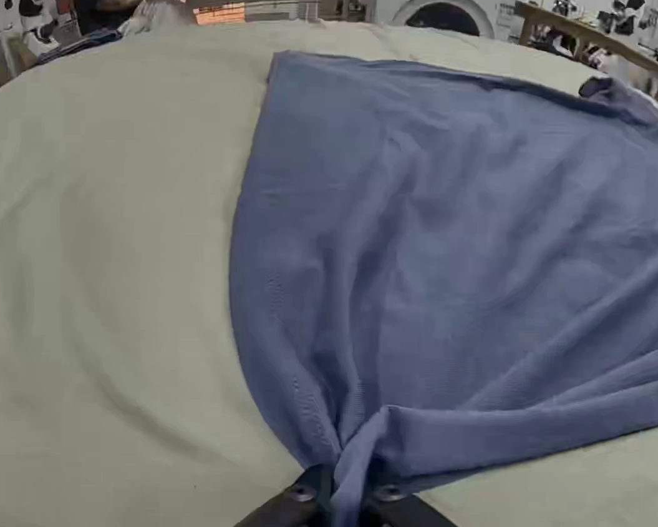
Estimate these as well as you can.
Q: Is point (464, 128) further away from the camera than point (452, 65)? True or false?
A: False
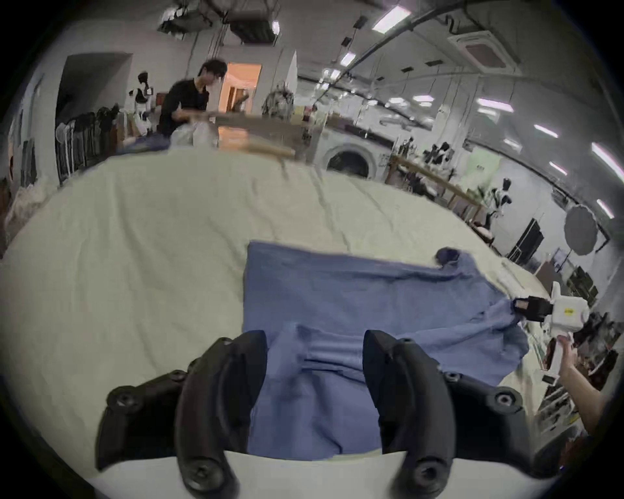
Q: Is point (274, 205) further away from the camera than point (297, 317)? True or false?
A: True
